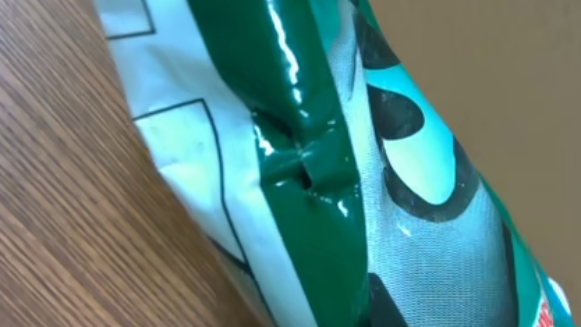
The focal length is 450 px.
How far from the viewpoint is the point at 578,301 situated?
243 millimetres

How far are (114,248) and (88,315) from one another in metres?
0.025

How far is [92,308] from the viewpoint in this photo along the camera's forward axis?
7.05 inches

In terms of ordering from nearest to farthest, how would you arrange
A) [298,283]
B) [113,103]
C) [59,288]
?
[298,283], [59,288], [113,103]

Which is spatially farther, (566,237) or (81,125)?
(566,237)

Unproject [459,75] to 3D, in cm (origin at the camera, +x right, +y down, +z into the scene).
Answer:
(8.2, -4.3, 21.0)

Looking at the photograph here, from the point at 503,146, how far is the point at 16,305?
212mm

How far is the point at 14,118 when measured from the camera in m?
0.179

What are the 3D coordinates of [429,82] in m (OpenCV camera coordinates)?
(0.071, -0.041, 0.221)

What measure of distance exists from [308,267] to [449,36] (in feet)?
0.572

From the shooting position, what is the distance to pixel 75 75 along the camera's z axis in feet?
0.633

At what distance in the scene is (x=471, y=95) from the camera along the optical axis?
8.33 inches

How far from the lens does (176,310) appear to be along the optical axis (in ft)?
0.631

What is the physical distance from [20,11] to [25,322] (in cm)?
11.7

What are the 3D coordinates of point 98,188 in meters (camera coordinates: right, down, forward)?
(-0.074, 0.009, 0.188)

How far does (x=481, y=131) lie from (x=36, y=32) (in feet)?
0.664

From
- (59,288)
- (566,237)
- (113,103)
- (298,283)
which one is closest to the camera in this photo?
(298,283)

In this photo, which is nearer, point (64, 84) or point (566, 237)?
point (64, 84)

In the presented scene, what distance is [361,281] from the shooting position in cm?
6.5

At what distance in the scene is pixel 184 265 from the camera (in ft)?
0.650

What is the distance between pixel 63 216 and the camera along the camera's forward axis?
0.181 metres

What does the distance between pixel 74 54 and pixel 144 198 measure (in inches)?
2.59

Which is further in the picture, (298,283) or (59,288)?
(59,288)
